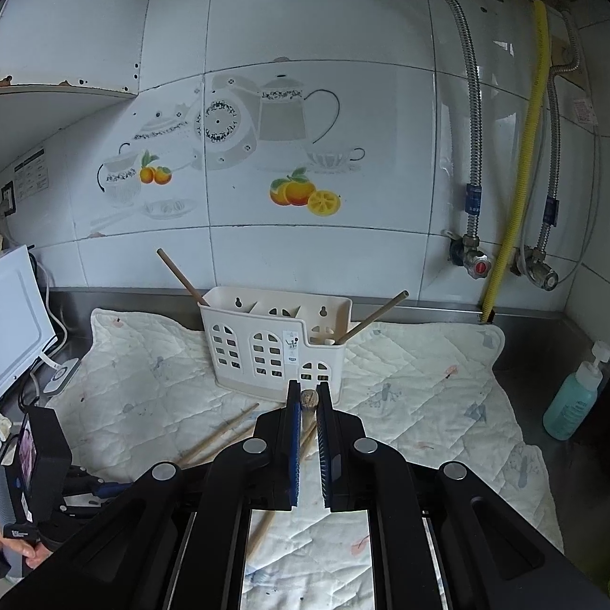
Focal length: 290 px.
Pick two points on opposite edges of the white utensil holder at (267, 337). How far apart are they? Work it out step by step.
True size ≈ 15.5 cm
Opposite edges: (266, 399), (277, 291)
Size in pixels = √((277 − 266)² + (399 − 291)²) = 109 px
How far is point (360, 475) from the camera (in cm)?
7.2
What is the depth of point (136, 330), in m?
0.49
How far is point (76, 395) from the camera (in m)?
0.38
